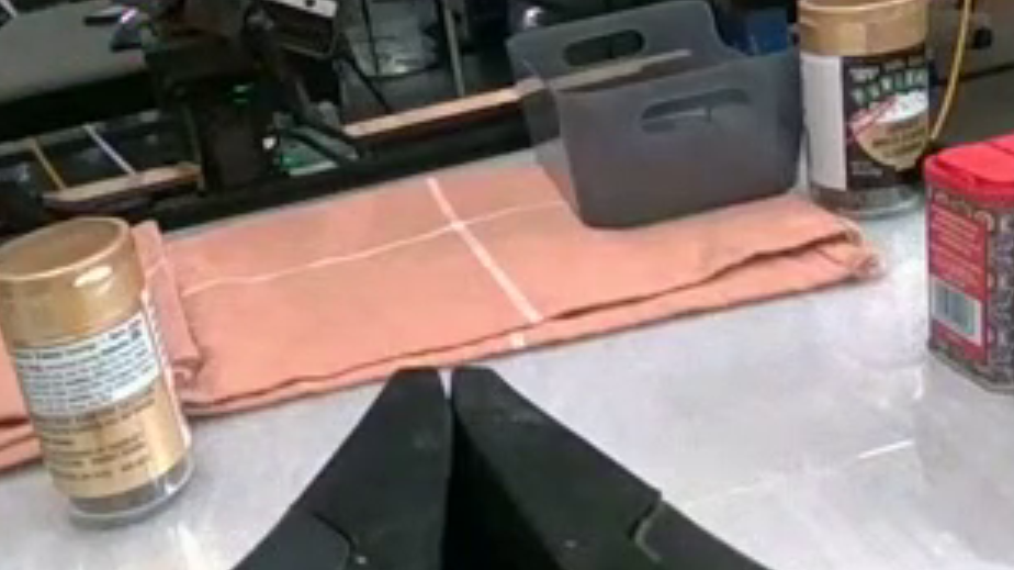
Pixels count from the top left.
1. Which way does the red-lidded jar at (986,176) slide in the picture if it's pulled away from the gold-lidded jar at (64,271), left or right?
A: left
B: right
B
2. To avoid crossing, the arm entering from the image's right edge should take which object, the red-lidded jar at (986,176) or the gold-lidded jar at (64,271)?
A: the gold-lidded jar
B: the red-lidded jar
B
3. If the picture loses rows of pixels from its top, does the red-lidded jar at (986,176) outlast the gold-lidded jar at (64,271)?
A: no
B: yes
A
